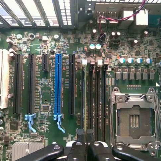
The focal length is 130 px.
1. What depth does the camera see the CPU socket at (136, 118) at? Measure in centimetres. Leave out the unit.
20.0
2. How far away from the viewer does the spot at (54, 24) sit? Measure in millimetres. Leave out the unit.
197
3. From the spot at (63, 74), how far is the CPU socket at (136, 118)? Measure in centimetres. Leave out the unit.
13.1
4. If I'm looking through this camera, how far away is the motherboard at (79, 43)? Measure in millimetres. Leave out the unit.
209
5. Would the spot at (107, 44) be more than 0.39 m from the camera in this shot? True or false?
False.
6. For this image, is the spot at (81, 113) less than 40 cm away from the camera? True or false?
True.
